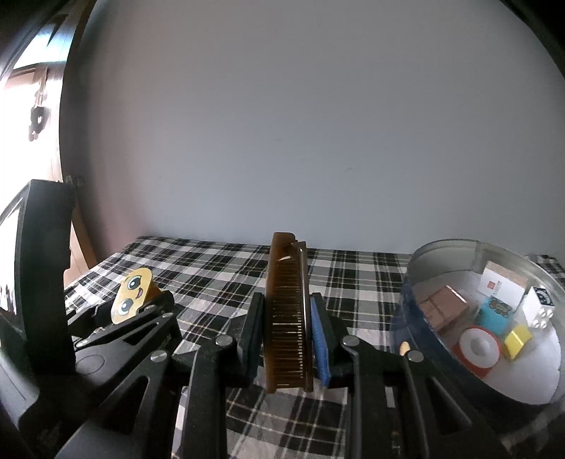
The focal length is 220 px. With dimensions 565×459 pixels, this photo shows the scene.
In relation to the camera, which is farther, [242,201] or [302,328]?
[242,201]

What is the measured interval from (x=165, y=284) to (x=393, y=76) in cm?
48.6

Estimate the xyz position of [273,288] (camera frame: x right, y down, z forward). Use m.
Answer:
(-0.006, 0.025, 0.118)

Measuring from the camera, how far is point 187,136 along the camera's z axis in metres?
0.366

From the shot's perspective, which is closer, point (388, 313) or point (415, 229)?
point (388, 313)

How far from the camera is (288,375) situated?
9.2 centimetres

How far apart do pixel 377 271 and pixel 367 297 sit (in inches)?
2.64

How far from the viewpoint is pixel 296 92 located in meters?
0.285

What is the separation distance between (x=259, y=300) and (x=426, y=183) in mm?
325

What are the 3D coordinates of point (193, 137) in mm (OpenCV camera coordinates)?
(-179, -209, 364)

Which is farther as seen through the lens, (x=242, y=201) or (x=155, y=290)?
(x=242, y=201)

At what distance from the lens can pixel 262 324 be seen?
0.104 meters

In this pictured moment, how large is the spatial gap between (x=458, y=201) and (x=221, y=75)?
0.476 meters

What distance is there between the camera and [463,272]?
0.243 meters

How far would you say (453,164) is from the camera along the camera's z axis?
25.7 centimetres

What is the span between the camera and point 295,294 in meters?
0.116

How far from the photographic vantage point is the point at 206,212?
425mm
